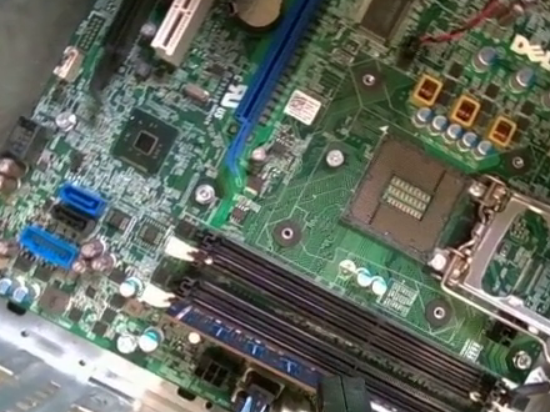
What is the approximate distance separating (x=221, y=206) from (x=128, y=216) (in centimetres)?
4.0

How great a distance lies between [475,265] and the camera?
0.203 meters

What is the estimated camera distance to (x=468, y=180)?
0.688ft

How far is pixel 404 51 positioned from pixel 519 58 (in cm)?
5.2

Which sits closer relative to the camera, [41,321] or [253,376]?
[253,376]

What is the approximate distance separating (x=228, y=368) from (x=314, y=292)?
0.048 m

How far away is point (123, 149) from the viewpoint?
215mm

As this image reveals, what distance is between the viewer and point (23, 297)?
206mm

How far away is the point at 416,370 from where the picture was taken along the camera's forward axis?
20.4 cm

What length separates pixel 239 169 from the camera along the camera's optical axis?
0.215 metres

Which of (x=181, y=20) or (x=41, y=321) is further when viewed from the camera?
(x=41, y=321)

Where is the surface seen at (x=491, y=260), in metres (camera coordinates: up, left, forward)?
(-0.024, -0.096, 0.211)

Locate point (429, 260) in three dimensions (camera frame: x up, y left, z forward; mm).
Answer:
(-24, -67, 210)

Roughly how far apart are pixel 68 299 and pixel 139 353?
0.124 feet

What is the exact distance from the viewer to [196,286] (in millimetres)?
207

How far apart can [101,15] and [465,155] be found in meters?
0.167

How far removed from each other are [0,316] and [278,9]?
0.182m

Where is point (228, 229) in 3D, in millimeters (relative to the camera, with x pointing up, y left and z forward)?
(-10, 20, 214)

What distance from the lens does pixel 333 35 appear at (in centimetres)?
21.8

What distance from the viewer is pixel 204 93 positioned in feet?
0.698
